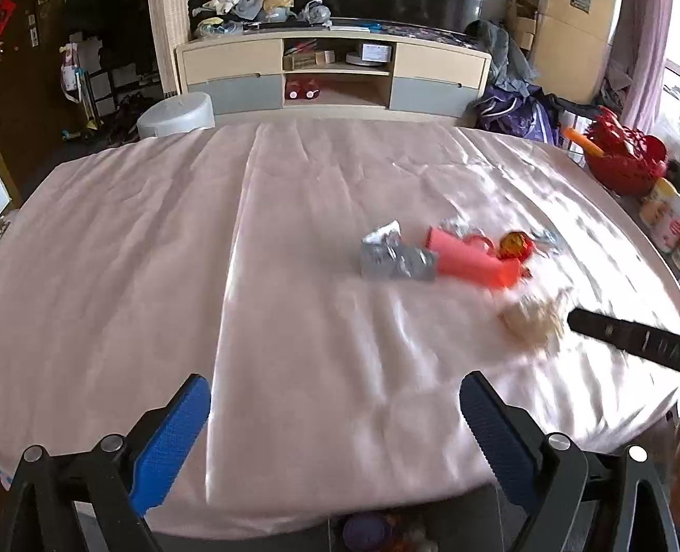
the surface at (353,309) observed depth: 24 centimetres
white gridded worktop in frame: false
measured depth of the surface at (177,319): 23 centimetres
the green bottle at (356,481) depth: green bottle not visible
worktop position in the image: (181,265)
